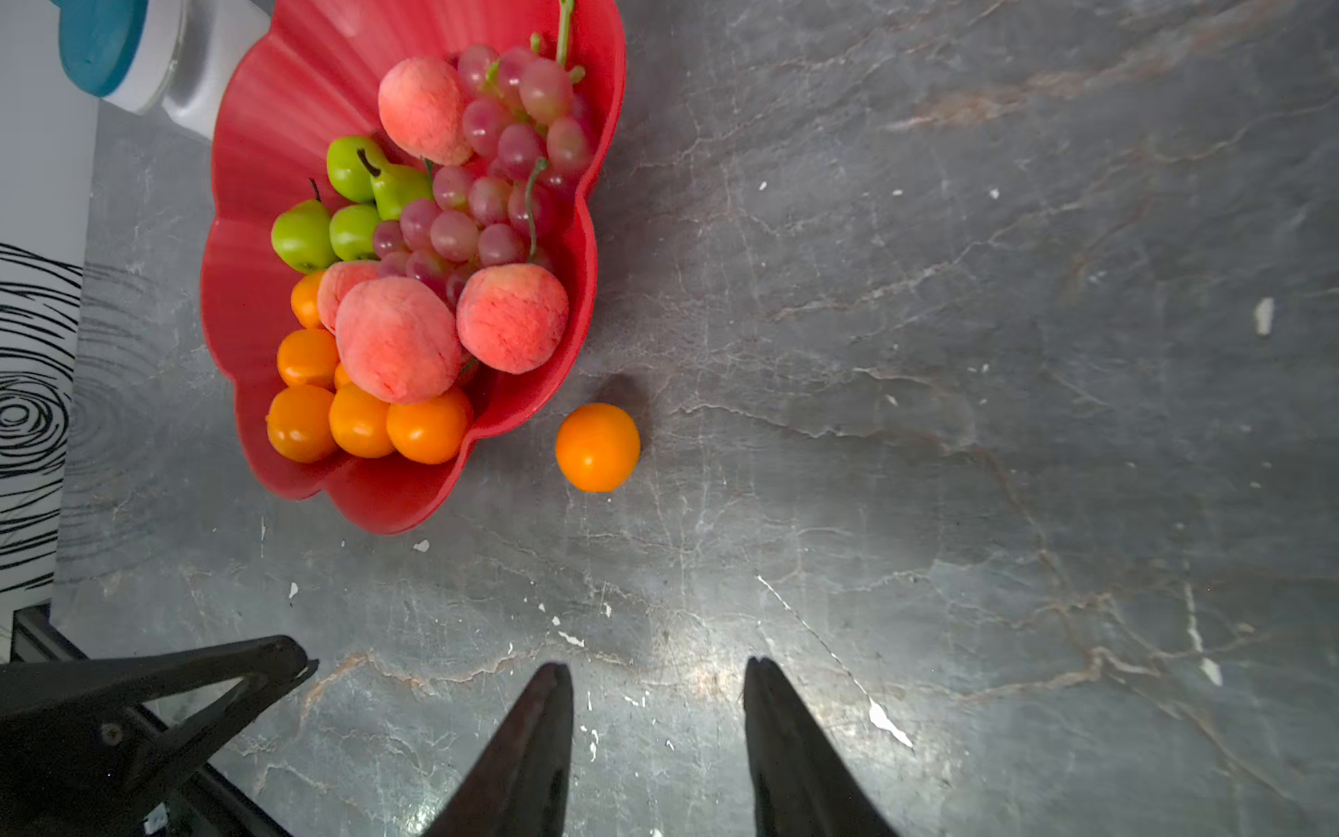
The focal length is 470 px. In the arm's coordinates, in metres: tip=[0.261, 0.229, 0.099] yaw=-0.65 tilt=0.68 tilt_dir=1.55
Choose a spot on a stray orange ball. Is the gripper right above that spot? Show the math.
Stray orange ball: at (597, 447)
Going straight down, the gripper lands at: (752, 574)
Offset right in the picture ≈ -0.050 m
Offset up in the picture ≈ 0.045 m
Picture right, in the arm's axes = (cos(yaw), sin(yaw)) = (cos(-0.65), sin(-0.65)) = (0.796, -0.605)
Picture up, in the arm's axes = (-sin(yaw), cos(yaw)) = (0.605, 0.796)
Move = offset right × picture right + offset up × picture up = -0.050 × (0.796, -0.605) + 0.045 × (0.605, 0.796) = (-0.013, 0.066) m
New position = tip + move = (0.261, 0.229) + (-0.013, 0.066) = (0.248, 0.295) m
Distance to move = √((-0.013)² + 0.066²) = 0.067 m
Lined up (within 0.02 m)? 0.067 ≥ 0.02, so no
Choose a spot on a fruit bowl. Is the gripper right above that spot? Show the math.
Fruit bowl: at (253, 145)
Going straight down, the gripper lands at: (752, 574)
Offset right in the picture ≈ -0.252 m
Offset up in the picture ≈ 0.196 m
Picture right, in the arm's axes = (cos(yaw), sin(yaw)) = (cos(-0.65), sin(-0.65)) = (0.796, -0.605)
Picture up, in the arm's axes = (-sin(yaw), cos(yaw)) = (0.605, 0.796)
Move = offset right × picture right + offset up × picture up = -0.252 × (0.796, -0.605) + 0.196 × (0.605, 0.796) = (-0.082, 0.308) m
New position = tip + move = (0.261, 0.229) + (-0.082, 0.308) = (0.179, 0.537) m
Distance to move = √((-0.082)² + 0.308²) = 0.319 m
Lined up (within 0.02 m)? 0.319 ≥ 0.02, so no
